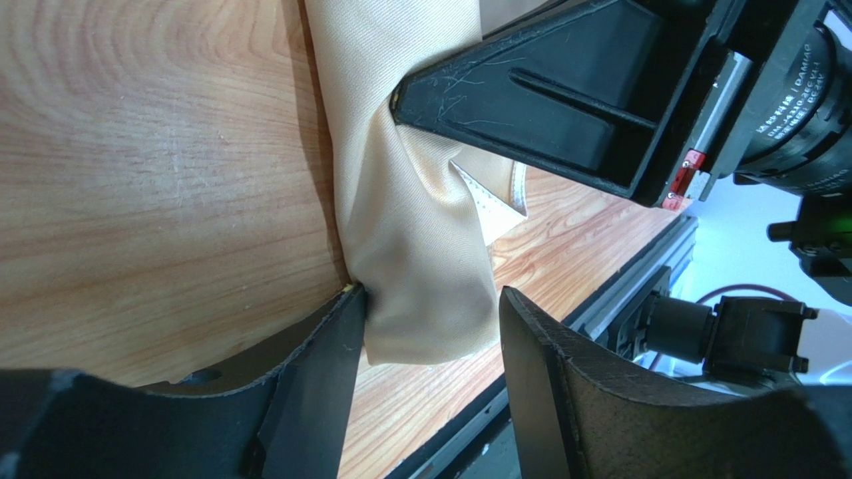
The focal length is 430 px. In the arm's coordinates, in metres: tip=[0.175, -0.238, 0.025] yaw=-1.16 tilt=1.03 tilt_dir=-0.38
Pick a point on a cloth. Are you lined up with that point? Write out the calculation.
Cloth: pixel (427, 191)
Where the gripper would land if lowered vertically: (430, 298)
Error right in the image: about -0.002 m
Error up in the image: about 0.037 m
Image right, in the arm's axes = (cos(yaw), sin(yaw)) = (cos(-1.16), sin(-1.16)) = (0.399, -0.917)
Image up, in the arm's axes = (-sin(yaw), cos(yaw)) = (0.917, 0.399)
Move = error right * image right + error up * image up = -0.002 * (0.399, -0.917) + 0.037 * (0.917, 0.399) = (0.033, 0.017) m
Goal = tip + move = (0.175, -0.238) + (0.033, 0.017) = (0.208, -0.221) m
Distance to move = sqrt(0.033^2 + 0.017^2) = 0.037 m
Lined up (within 0.02 m)? 0.037 >= 0.02, so no
